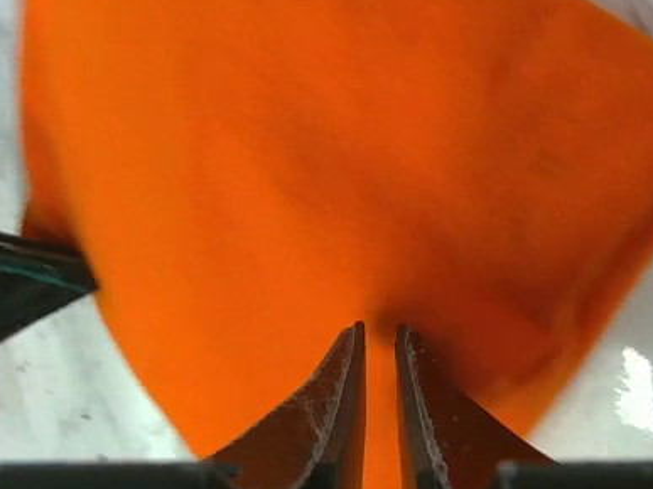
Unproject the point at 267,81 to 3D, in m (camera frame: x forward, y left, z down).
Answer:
(0.169, 0.015, -0.041)

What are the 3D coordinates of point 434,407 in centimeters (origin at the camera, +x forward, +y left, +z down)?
(11.1, -1.8, 2.8)

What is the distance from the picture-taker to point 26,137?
0.262m

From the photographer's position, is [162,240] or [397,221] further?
[162,240]

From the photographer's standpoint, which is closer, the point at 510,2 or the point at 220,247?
the point at 510,2

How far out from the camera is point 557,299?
139 millimetres

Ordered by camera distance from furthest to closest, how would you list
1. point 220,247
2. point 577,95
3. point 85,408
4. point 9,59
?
1. point 85,408
2. point 9,59
3. point 220,247
4. point 577,95

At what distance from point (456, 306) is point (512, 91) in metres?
0.050

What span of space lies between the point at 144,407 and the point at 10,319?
0.265 ft

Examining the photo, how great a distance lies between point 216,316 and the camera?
8.38 inches

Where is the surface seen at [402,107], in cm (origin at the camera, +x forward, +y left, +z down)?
(14.7, -1.7, -3.1)

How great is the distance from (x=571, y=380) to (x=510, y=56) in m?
0.074

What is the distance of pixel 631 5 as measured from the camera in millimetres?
124

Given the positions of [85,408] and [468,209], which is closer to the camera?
[468,209]

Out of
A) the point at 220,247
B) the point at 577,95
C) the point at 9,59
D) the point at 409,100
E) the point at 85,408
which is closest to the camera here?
the point at 577,95

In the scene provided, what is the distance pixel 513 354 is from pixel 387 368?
3.5 cm

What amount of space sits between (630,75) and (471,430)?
0.075 meters

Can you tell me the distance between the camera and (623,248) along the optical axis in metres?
0.130

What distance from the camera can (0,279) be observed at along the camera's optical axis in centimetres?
26.2

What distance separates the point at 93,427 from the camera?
370 millimetres

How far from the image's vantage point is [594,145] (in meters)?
0.125

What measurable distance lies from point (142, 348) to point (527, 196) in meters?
0.169

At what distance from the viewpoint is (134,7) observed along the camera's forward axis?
0.633 ft
